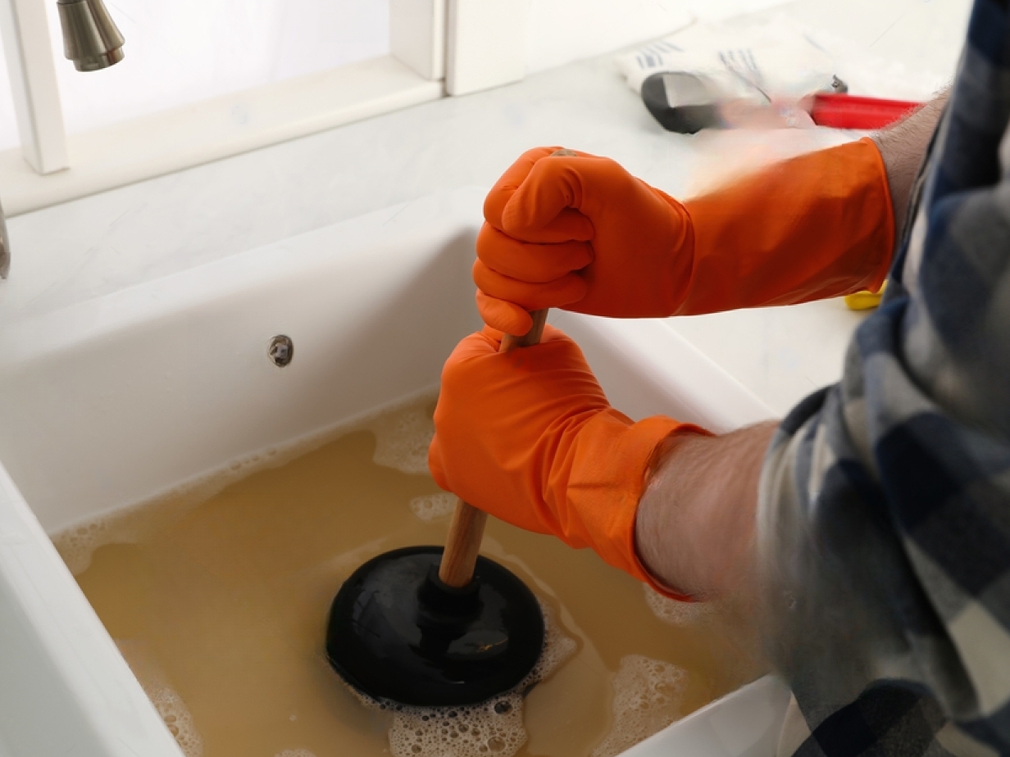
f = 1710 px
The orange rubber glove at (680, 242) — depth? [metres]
1.021
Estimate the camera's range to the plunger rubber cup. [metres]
1.095
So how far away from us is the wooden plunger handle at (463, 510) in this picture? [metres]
1.057
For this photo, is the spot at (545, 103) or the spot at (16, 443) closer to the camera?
spot at (16, 443)
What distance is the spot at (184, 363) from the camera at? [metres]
1.167
